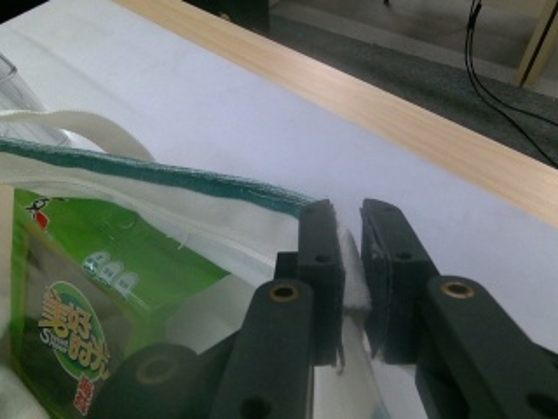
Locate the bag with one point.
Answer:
(119, 171)

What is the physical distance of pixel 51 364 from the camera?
8.03 inches

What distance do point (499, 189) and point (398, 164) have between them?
86mm

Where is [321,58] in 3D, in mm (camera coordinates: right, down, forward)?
(185, -642, 1600)

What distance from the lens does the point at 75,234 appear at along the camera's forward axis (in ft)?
0.580

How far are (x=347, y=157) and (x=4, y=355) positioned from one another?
0.870 ft

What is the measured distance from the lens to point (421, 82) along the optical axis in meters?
1.420

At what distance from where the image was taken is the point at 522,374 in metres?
0.047

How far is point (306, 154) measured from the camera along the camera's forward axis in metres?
0.330

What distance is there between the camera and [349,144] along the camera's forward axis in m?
0.331

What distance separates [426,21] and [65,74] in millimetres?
1628

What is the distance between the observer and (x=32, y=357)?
212mm

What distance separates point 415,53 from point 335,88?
4.375 feet

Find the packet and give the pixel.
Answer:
(75, 295)

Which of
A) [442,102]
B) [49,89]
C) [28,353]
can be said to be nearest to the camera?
[28,353]

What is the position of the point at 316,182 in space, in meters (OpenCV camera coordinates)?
(0.032, -0.022, 0.310)

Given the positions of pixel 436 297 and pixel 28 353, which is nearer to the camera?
pixel 436 297

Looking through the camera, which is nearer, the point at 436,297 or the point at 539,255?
the point at 436,297

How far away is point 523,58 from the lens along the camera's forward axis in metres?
1.267
